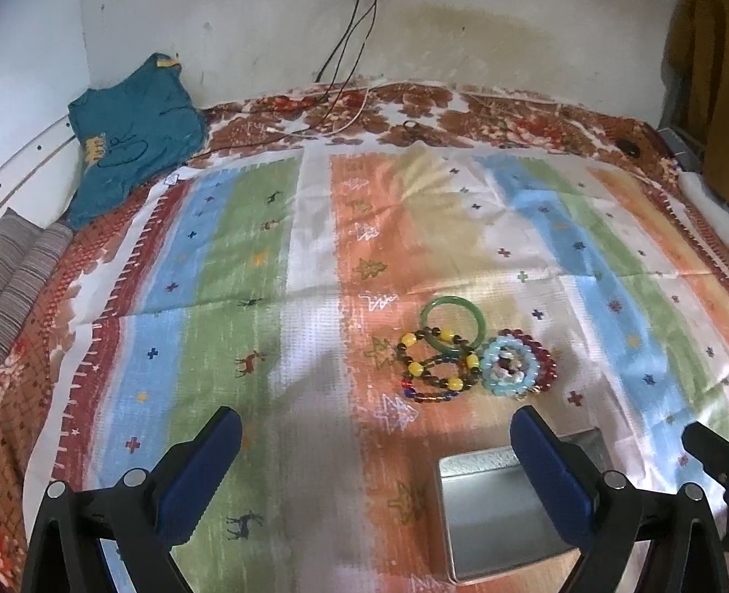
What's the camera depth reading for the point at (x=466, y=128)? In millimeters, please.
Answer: 750
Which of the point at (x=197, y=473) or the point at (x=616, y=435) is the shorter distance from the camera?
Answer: point at (x=197, y=473)
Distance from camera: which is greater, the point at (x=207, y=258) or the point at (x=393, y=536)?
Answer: point at (x=207, y=258)
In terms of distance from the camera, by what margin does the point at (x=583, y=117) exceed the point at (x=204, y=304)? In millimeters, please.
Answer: 443
